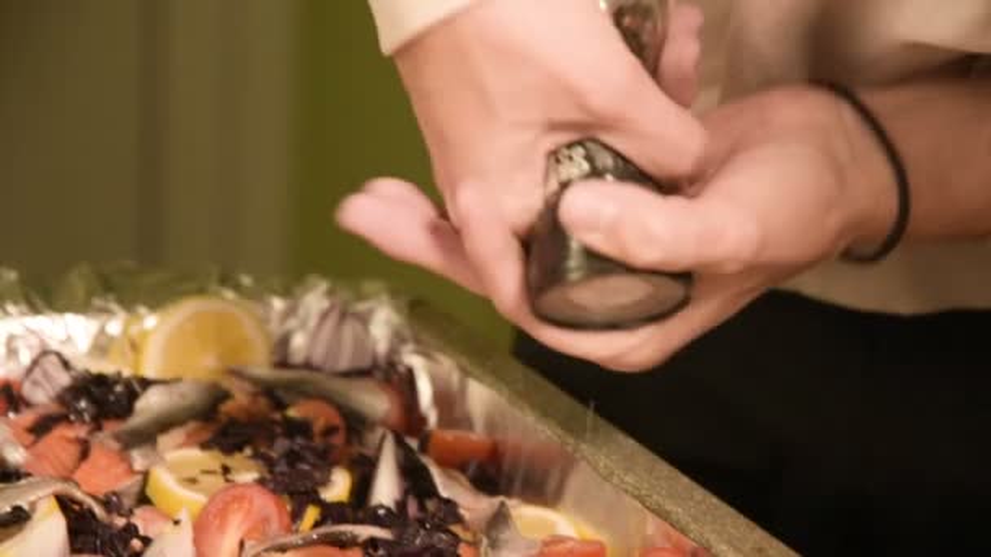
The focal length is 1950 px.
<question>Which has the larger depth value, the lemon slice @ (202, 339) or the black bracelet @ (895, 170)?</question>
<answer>lemon slice</answer>
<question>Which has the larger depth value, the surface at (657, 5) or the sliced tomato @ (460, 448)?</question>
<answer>sliced tomato @ (460, 448)</answer>
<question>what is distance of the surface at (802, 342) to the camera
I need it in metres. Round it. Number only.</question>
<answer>0.79</answer>
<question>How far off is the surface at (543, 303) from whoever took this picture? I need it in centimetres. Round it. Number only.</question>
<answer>61</answer>
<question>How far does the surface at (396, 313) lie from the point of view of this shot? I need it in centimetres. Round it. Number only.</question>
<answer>92</answer>
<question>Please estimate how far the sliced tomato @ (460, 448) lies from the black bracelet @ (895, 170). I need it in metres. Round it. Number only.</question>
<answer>0.23</answer>
